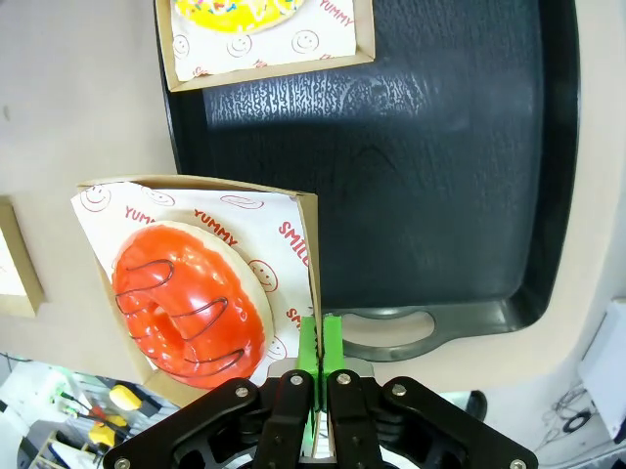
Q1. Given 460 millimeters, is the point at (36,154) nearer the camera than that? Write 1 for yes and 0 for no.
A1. 1

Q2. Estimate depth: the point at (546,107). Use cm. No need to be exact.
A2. About 21 centimeters

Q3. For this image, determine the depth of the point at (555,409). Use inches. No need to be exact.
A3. About 63 inches

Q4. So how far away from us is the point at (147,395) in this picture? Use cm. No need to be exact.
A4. About 63 centimeters

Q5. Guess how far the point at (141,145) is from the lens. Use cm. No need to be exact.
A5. About 26 centimeters

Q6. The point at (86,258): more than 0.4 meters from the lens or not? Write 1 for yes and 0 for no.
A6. 0

